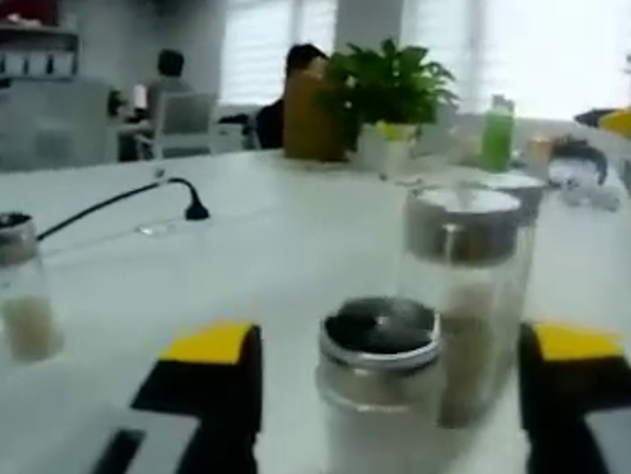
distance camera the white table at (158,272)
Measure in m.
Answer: 0.370 metres.
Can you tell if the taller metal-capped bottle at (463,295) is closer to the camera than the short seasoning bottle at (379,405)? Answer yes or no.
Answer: No.
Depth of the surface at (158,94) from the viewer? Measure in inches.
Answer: 97.2 inches.
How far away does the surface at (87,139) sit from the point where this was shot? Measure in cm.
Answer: 123.2 centimetres.
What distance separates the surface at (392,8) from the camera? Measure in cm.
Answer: 254.2 centimetres.
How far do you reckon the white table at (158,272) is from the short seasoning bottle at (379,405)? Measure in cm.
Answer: 30.5 centimetres.
